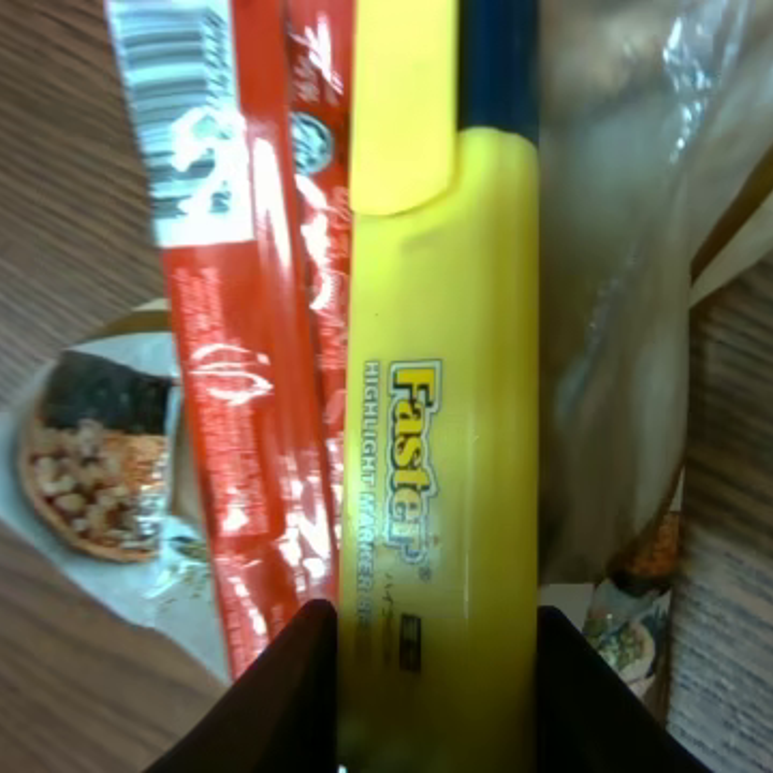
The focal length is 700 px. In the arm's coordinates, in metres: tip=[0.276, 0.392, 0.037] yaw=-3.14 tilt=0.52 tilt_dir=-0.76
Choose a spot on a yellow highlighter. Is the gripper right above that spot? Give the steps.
Yellow highlighter: at (439, 514)
Spot straight below the gripper: (439, 639)
Offset right in the picture ≈ 0.006 m
Offset up in the picture ≈ 0.022 m
Picture right, in the arm's axes = (cos(yaw), sin(yaw)) = (cos(-3.14), sin(-3.14)) = (-1.000, -0.002)
Picture up, in the arm's axes = (-sin(yaw), cos(yaw)) = (0.002, -1.000)
Move = offset right × picture right + offset up × picture up = 0.006 × (-1.000, -0.002) + 0.022 × (0.002, -1.000) = (-0.006, -0.022) m
New position = tip + move = (0.276, 0.392) + (-0.006, -0.022) = (0.270, 0.370) m
Length of the move = √((-0.006)² + (-0.022)²) = 0.023 m
Lined up (within 0.02 m)? 0.023 ≥ 0.02, so no
